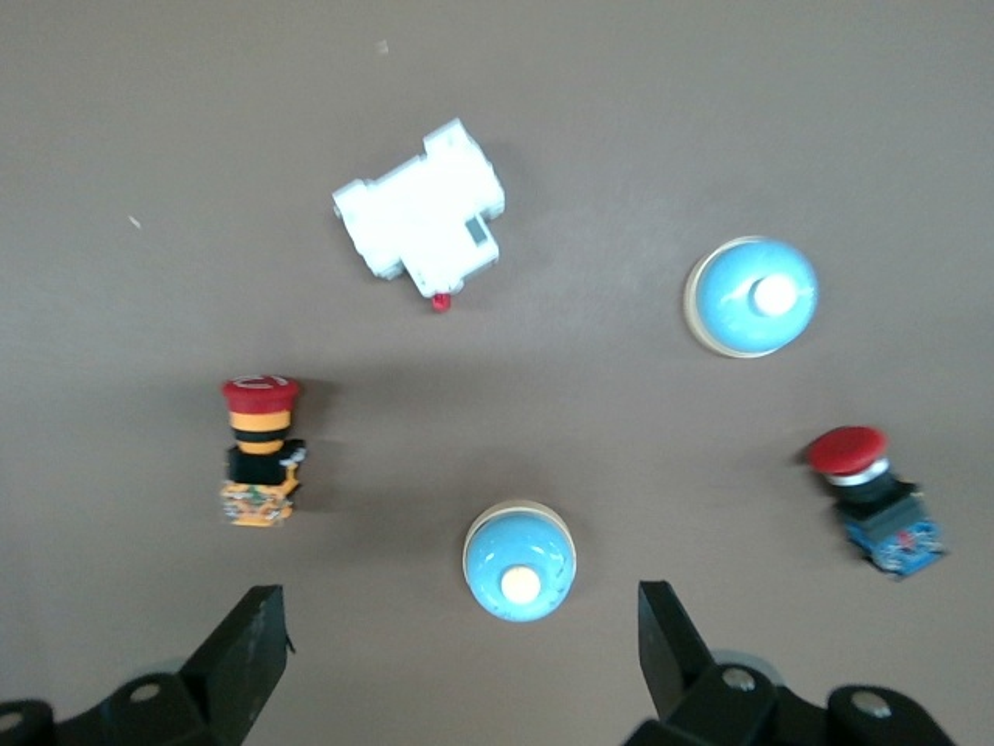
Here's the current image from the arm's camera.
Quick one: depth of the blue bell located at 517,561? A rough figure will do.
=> 31 centimetres
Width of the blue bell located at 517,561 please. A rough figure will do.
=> 6 centimetres
